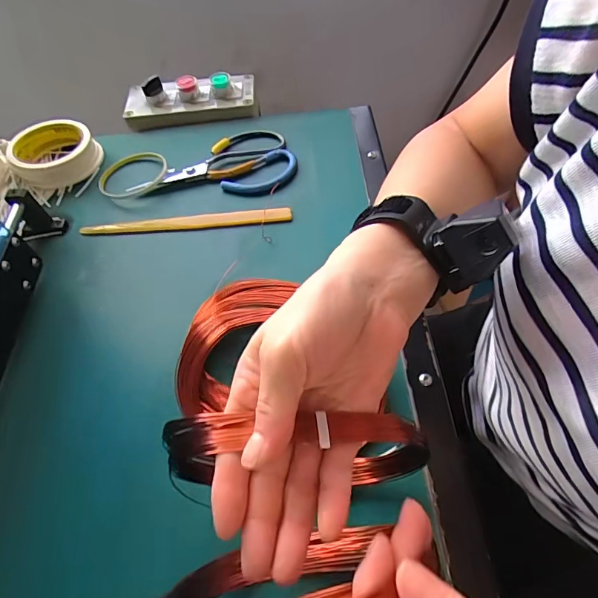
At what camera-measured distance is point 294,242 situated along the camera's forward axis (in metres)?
0.432

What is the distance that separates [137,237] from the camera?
455 mm

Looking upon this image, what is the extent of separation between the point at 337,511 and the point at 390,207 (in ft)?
0.524

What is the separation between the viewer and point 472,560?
0.402 meters

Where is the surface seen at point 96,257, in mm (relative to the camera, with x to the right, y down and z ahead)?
(-215, -45, 448)

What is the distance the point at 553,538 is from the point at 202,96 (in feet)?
2.141

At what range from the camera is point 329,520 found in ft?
0.622

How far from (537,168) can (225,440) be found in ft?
0.824

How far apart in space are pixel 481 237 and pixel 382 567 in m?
0.154

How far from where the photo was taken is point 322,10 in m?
0.765

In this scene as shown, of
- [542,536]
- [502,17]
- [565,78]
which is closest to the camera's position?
[565,78]

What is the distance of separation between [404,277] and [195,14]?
84.5cm

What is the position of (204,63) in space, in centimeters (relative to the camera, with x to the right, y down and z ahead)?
(-24.5, -61.3, 105.8)

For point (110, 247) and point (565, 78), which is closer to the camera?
point (565, 78)

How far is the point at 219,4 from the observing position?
0.751m

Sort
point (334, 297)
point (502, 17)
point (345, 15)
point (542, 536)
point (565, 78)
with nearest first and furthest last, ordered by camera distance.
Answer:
point (334, 297)
point (565, 78)
point (542, 536)
point (345, 15)
point (502, 17)

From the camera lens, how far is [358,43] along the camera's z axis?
1.034 metres

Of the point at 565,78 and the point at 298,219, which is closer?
the point at 565,78

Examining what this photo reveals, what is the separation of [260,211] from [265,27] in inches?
25.95

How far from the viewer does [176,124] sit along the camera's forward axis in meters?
0.558

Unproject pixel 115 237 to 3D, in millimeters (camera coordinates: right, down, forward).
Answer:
(-199, -67, 455)

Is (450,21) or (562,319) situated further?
(450,21)

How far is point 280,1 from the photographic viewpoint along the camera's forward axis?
74.9 cm
